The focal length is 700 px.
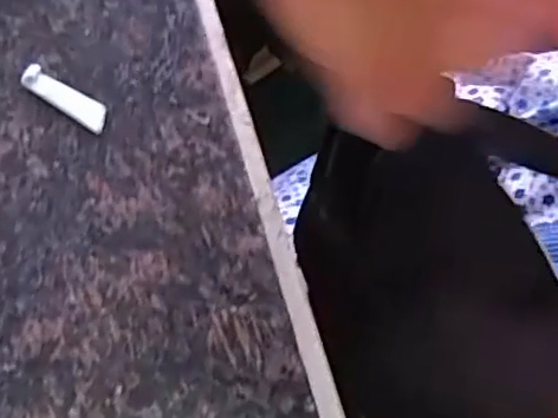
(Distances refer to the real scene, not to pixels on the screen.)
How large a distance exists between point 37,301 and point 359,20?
160mm

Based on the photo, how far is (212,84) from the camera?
11.05 inches

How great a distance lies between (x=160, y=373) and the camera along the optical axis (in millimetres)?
250

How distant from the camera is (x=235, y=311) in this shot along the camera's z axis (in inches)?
10.12

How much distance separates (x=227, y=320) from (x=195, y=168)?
6.0 cm

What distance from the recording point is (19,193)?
10.41 inches

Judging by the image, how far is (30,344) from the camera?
9.81 inches

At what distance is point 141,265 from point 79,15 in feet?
0.35

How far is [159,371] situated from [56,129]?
0.10 m

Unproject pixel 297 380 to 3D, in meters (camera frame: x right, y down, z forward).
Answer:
(0.007, 0.062, 0.251)

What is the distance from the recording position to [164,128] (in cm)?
27.5

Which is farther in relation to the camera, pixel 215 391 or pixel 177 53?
pixel 177 53

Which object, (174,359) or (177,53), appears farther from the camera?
(177,53)

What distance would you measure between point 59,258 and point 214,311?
61mm

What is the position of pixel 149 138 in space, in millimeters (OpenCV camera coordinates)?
(-51, -28, 273)

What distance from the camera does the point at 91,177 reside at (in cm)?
26.7

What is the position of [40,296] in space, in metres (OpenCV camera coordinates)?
(-0.088, 0.032, 0.254)

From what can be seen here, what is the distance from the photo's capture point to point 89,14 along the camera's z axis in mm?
285

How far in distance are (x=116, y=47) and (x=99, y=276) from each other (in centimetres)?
9.4

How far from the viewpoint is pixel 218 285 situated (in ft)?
0.85

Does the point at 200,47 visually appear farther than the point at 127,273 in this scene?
Yes
